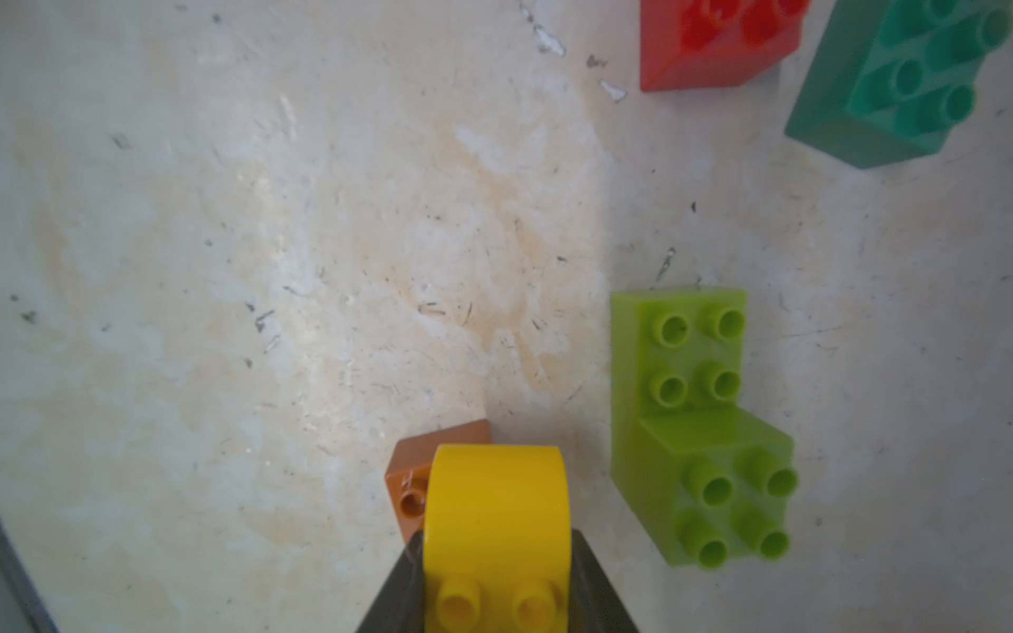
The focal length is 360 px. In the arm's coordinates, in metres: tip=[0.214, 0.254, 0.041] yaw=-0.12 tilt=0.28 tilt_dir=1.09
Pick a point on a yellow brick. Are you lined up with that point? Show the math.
Yellow brick: pixel (497, 505)
Spot straight below the gripper: (502, 538)
Offset right in the picture ≈ -0.003 m
Offset up in the picture ≈ 0.023 m
Picture right, in the arm's axes = (cos(yaw), sin(yaw)) = (cos(-0.12), sin(-0.12)) = (0.993, -0.120)
Picture up, in the arm's axes = (-sin(yaw), cos(yaw)) = (0.120, 0.993)
Move = offset right × picture right + offset up × picture up = -0.003 × (0.993, -0.120) + 0.023 × (0.120, 0.993) = (0.000, 0.023) m
New position = tip + move = (0.214, 0.254) + (0.000, 0.023) = (0.214, 0.277) m
Distance to move = √(0.000² + 0.023²) = 0.023 m
Lined up (within 0.02 m)? 0.023 ≥ 0.02, so no
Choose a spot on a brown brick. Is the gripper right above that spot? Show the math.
Brown brick: pixel (412, 476)
Spot straight below the gripper: (502, 538)
Offset right in the picture ≈ -0.024 m
Offset up in the picture ≈ 0.013 m
Picture right, in the arm's axes = (cos(yaw), sin(yaw)) = (cos(-0.12), sin(-0.12)) = (0.993, -0.120)
Picture up, in the arm's axes = (-sin(yaw), cos(yaw)) = (0.120, 0.993)
Move = offset right × picture right + offset up × picture up = -0.024 × (0.993, -0.120) + 0.013 × (0.120, 0.993) = (-0.022, 0.016) m
New position = tip + move = (0.214, 0.254) + (-0.022, 0.016) = (0.192, 0.270) m
Distance to move = √((-0.022)² + 0.016²) = 0.027 m
Lined up (within 0.02 m)? 0.027 ≥ 0.02, so no
